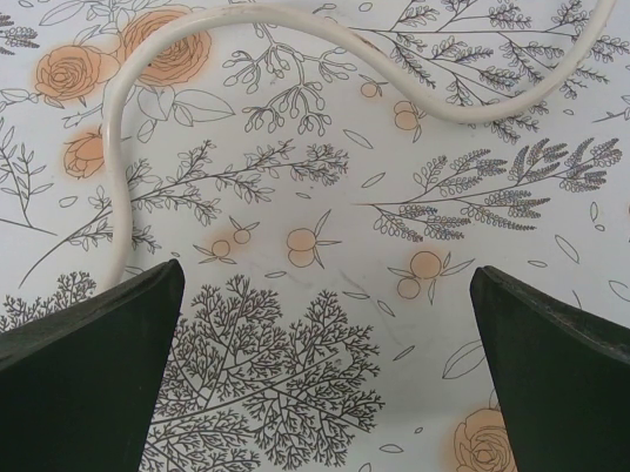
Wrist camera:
which of the surface at (273, 116) and the surface at (424, 435) does the camera see from farther away
The surface at (273, 116)

So how far away from us is the surface at (226, 206) in this picture (centimeters)?
18.0 cm

What distance is the surface at (361, 278) from the camera at (centimeters)?
17.4 cm

Please give distance of the surface at (193, 101) from the surface at (424, 435). (in centimeters)
15.6 cm

Find the depth of the surface at (563, 121). (in centimeters)
18.8 cm

How far is the surface at (193, 101) from me, looking through this camera (centimeters)?
19.1 cm

How far away from the viewer does the surface at (495, 17) sit (centimeters)?
19.9 cm

